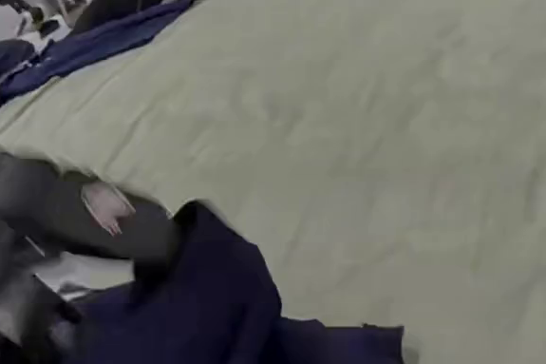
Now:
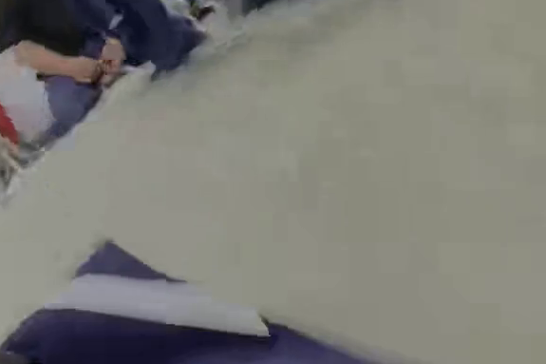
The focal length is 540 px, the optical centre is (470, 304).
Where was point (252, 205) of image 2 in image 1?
hidden
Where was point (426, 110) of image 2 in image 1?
[162, 129]
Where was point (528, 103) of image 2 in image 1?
[221, 119]
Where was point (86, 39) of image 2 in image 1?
out of view
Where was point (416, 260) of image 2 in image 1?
hidden
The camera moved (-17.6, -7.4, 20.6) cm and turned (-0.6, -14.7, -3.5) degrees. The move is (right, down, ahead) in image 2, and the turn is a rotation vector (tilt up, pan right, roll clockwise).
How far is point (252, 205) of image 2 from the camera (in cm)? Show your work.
Match in image 1: hidden, so can't triangulate
Depth ≈ 43.8 cm
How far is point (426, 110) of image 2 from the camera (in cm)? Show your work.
Match in image 1: (162, 129)
Lens distortion: too large to triangulate
Depth ≈ 46.7 cm
